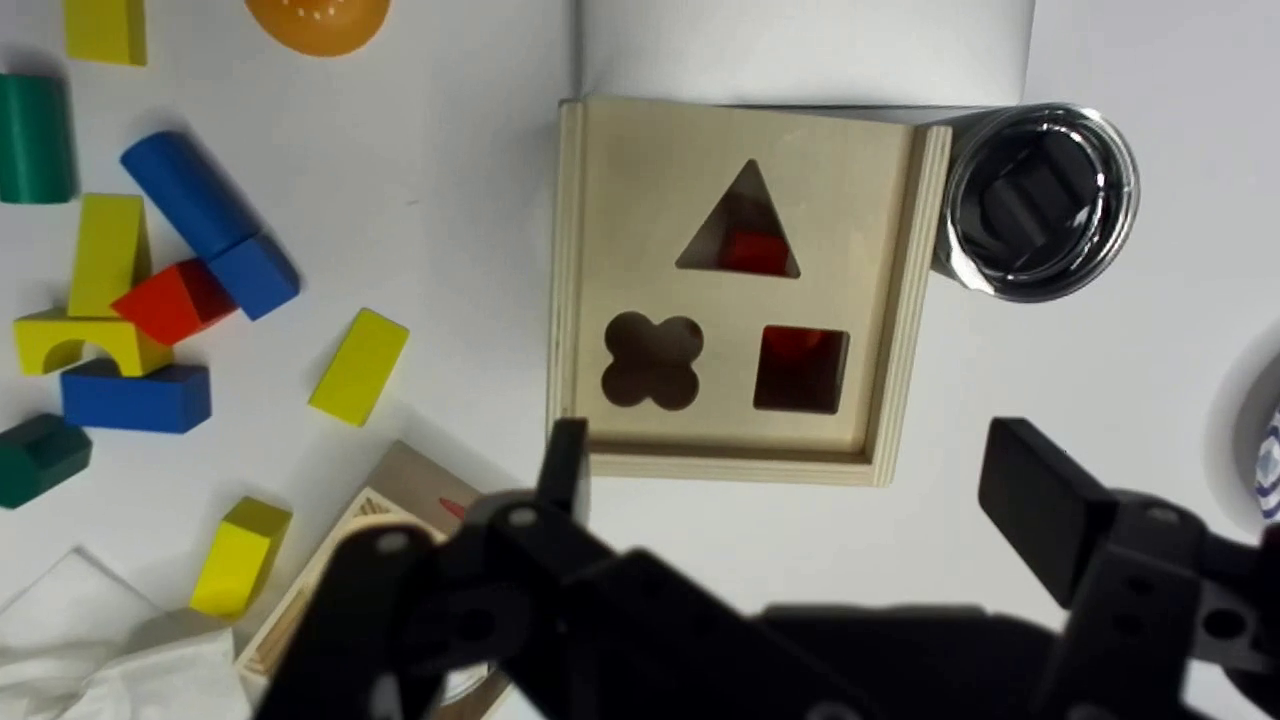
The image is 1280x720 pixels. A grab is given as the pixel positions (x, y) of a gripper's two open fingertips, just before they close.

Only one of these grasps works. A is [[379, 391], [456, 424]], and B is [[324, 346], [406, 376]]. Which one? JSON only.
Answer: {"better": "B", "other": "finger_hits_object"}

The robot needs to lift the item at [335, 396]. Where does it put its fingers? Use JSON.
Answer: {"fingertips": [[318, 347], [405, 389]]}

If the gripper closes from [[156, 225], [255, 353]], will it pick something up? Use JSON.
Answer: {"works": true}

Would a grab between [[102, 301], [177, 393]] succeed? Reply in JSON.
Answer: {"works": false, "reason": "misses"}

